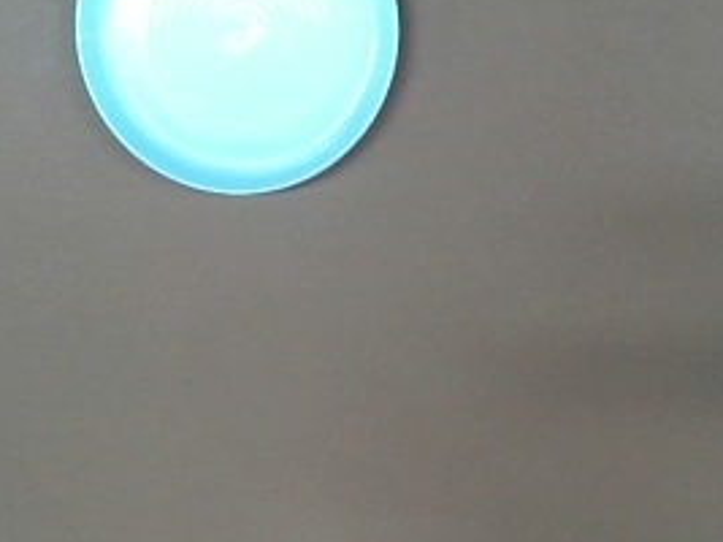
Point (163, 369) appears at a camera distance of 0.65 m.
In this image, the depth of point (307, 14) is roughly 0.60 m.
Looking through the camera, point (461, 85) is about 0.61 m away.
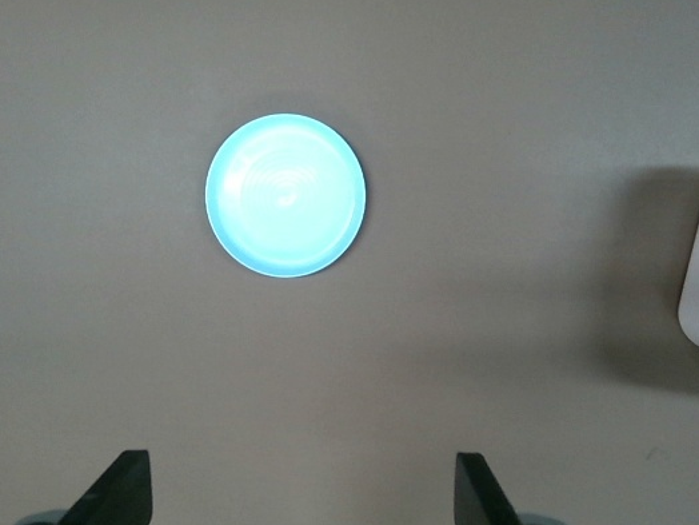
Point (35, 84) appears at a camera distance of 0.61 m.
In this image, the depth of point (195, 76) is roughly 0.60 m.
Looking through the camera, point (28, 205) is about 0.63 m away.
